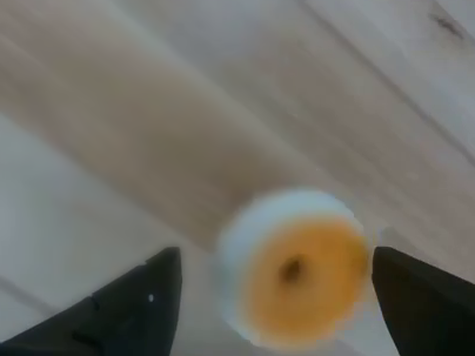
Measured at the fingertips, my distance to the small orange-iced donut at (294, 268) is 8 mm.
